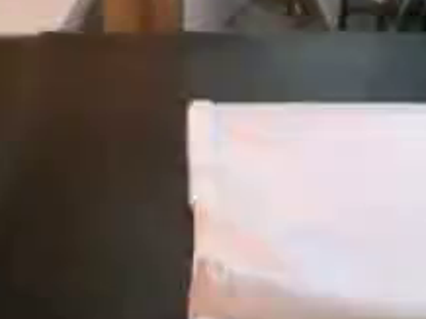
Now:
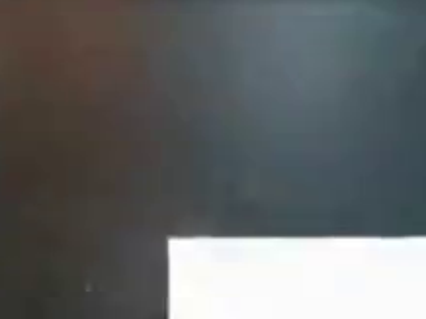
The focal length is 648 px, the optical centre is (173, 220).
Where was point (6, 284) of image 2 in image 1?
[45, 232]
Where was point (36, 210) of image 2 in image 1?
[70, 185]
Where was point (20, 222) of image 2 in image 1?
[57, 193]
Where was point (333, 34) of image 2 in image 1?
[324, 71]
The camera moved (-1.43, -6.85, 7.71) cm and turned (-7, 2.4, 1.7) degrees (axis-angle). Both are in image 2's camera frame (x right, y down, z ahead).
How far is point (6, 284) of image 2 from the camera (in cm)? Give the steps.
Same point in image 1: (45, 232)
Lens distortion: small
Corrected for the turn = (45, 232) rotated by (7, -2.4, -1.7) degrees = (15, 157)
Disparity in y = 157 - 284 = -127 px
Pixels from centre = 157 - 220 = -63 px
Depth = (focal length * move down - pixels from centre * move ahead) / disparity = (648 * (-6.85) - (-63) * 7.71) / (-127) = (-4438.8 - (-485.73)) / (-127) = -3953.07 / (-127) = 31.1 cm
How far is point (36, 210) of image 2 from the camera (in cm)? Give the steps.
Same point in image 1: (70, 185)
Lens distortion: small
Corrected for the turn = (70, 185) rotated by (7, -2.4, -1.7) degrees = (38, 108)
Disparity in y = 108 - 210 = -102 px
Pixels from centre = 108 - 220 = -112 px
Depth = (focal length * move down - pixels from centre * move ahead) / disparity = (648 * (-6.85) - (-112) * 7.71) / (-102) = (-4438.8 - (-863.52)) / (-102) = -3575.28 / (-102) = 35.1 cm
